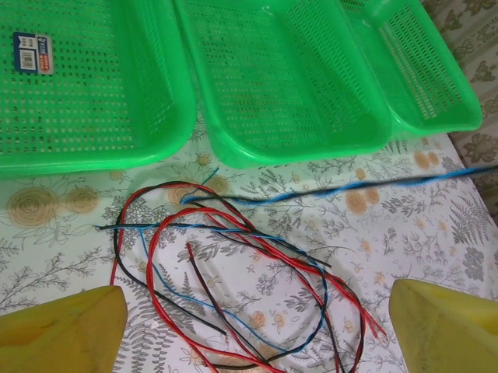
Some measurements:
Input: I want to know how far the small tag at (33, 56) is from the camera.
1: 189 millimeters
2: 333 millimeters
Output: 2
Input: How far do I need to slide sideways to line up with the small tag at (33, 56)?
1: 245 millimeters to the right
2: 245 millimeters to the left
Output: 2
